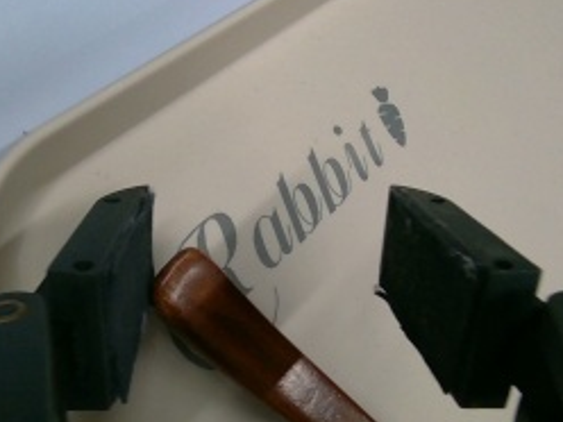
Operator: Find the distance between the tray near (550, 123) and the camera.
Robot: 19.3 centimeters
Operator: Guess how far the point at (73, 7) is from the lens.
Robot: 12.4 centimeters
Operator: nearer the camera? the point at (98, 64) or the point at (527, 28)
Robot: the point at (98, 64)
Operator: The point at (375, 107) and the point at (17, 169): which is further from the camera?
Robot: the point at (375, 107)
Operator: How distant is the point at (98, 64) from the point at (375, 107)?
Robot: 8.2 centimeters
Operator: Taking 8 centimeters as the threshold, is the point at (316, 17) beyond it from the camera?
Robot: yes
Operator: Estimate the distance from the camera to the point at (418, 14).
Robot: 17.8 centimeters
